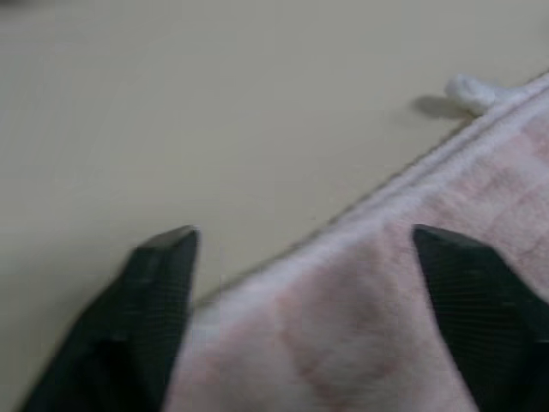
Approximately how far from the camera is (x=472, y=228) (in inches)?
4.92

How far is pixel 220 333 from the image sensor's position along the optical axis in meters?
0.104

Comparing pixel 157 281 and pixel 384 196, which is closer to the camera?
pixel 157 281

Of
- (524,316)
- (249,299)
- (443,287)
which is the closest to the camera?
(524,316)

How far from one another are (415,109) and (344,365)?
5.21 inches

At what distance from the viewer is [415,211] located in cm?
13.0

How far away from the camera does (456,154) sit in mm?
149

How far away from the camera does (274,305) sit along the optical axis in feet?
0.360

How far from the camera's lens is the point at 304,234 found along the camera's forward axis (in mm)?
126

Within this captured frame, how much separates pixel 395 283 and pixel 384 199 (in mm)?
37

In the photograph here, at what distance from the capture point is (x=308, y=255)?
121mm

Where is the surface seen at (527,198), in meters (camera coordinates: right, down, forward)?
(0.100, -0.004, 0.131)

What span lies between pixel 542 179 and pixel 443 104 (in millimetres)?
62

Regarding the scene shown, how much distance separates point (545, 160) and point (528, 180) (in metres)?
0.015

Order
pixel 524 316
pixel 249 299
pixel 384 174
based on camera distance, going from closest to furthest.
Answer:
pixel 524 316 → pixel 249 299 → pixel 384 174

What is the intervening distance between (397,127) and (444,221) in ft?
0.194

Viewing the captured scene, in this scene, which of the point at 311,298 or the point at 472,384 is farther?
the point at 311,298

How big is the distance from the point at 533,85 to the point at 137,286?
0.675ft

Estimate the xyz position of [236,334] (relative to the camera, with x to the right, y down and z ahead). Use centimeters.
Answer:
(-1.2, 3.9, 10.4)

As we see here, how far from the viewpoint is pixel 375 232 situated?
0.126m

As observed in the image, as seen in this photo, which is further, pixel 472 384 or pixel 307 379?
pixel 307 379

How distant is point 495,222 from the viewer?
0.414 ft

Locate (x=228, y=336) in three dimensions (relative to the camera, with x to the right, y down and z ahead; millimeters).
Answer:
(-14, 39, 104)
